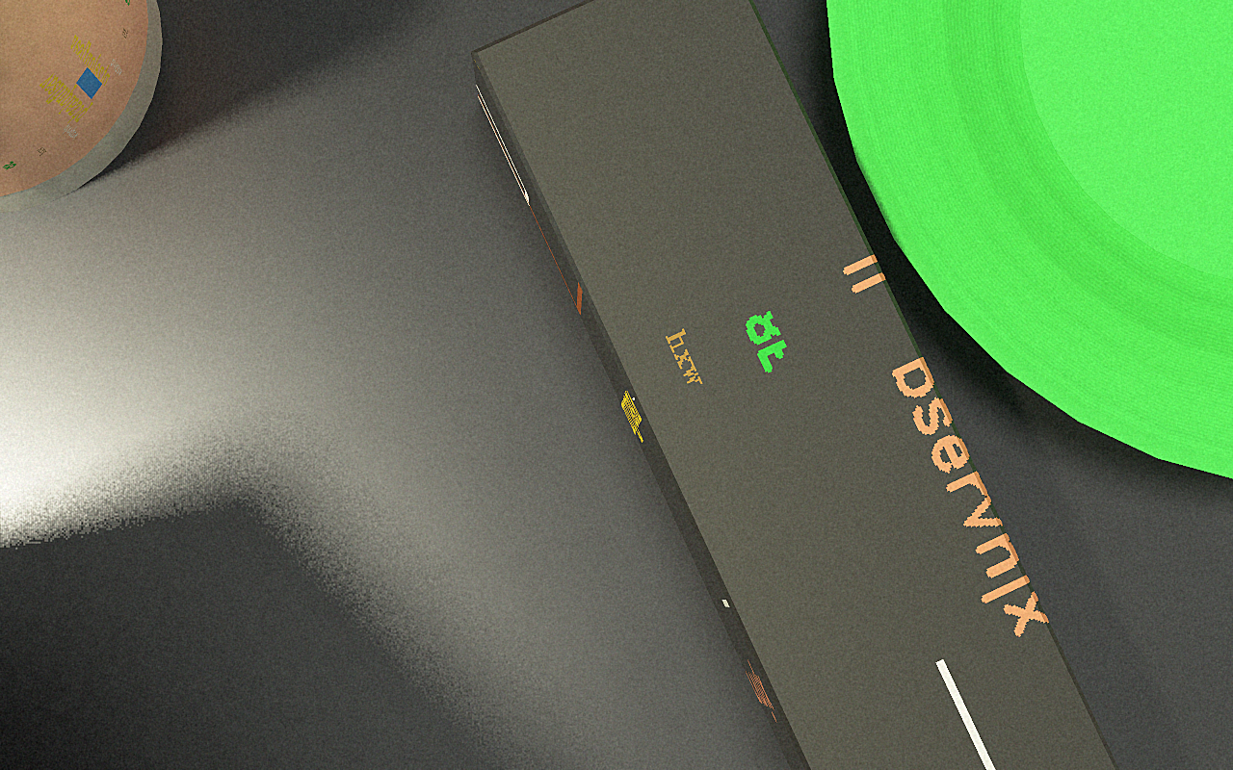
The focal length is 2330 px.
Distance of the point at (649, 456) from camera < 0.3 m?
No.

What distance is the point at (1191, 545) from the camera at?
In this image, the depth of the point at (1191, 545) is roughly 0.418 m.

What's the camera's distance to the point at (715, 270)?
Along the camera's viewing axis, the point at (715, 270) is 0.382 m out.

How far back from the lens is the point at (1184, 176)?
In camera coordinates, the point at (1184, 176) has a depth of 0.420 m.

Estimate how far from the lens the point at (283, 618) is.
The photo places the point at (283, 618) at a depth of 0.413 m.

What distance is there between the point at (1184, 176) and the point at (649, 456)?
The distance from the point at (1184, 176) to the point at (649, 456) is 0.110 m.

